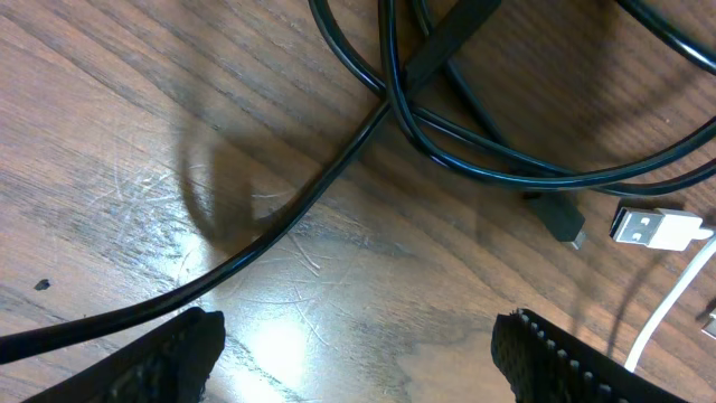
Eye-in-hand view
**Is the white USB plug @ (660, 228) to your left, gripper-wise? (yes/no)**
No

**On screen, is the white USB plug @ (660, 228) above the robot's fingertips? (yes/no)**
Yes

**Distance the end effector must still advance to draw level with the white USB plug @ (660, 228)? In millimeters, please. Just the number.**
37

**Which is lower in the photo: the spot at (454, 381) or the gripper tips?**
The spot at (454, 381)

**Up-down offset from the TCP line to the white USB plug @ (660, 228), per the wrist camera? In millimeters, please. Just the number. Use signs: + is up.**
+9

